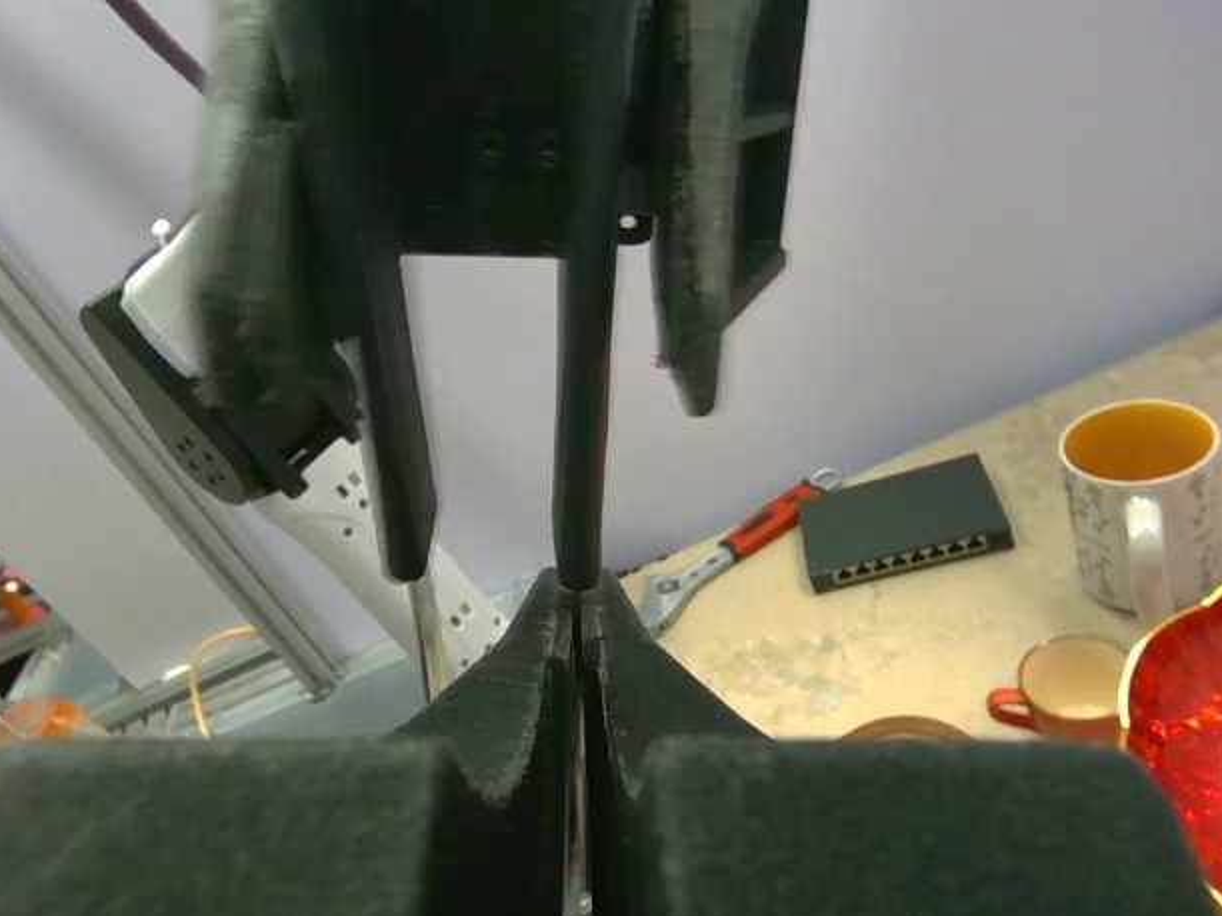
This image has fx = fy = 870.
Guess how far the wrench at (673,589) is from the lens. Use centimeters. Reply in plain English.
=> From where the picture was taken, the wrench at (673,589) is about 79.0 centimeters away.
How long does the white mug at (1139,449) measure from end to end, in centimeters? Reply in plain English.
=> Taking its longest dimension, the white mug at (1139,449) measures about 14.4 centimeters.
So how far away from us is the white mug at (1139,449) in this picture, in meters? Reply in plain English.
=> The distance from the camera to the white mug at (1139,449) is 0.570 meters.
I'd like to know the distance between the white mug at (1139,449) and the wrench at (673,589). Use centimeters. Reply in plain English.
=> The actual distance between the white mug at (1139,449) and the wrench at (673,589) is close to 38.0 centimeters.
